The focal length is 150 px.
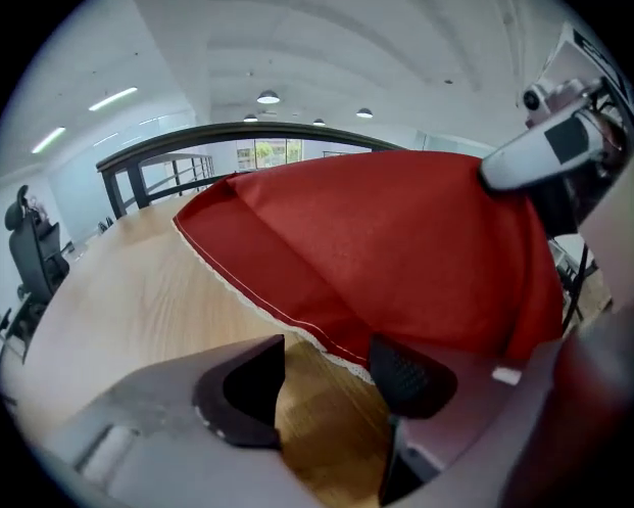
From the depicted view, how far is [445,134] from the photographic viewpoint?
3470mm

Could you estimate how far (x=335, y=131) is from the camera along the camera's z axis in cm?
75.1

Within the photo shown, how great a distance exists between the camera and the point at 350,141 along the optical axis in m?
0.829

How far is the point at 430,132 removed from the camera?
3.773 meters

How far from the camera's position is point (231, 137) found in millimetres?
545

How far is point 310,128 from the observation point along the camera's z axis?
0.683 m

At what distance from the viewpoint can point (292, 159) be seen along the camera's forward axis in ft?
21.740

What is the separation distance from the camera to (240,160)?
18.652 ft

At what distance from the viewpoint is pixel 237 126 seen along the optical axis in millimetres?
524
